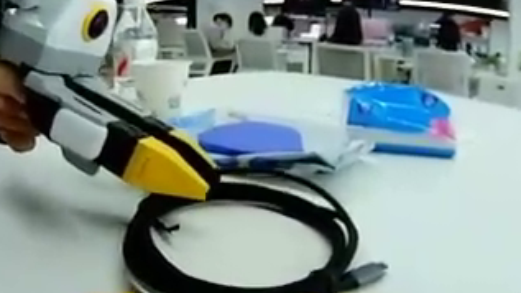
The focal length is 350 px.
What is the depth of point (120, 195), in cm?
26.5
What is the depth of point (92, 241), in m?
0.20
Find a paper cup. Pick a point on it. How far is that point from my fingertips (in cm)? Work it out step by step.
Where the fingertips would meet: pixel (240, 289), depth ~ 12.8 cm
Paper cup: pixel (158, 81), depth ~ 40.0 cm
Forward = object depth - fingertip depth = 40.0 - 12.8 = 27.2 cm
Right of the fingertips ~ -7.3 cm
Down from the fingertips ~ -13.0 cm
Total distance = sqrt(forward**2 + right**2 + down**2) = sqrt(27.2**2 + (-7.3)**2 + (-13.0)**2) = 31.0 cm
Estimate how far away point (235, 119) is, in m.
0.41
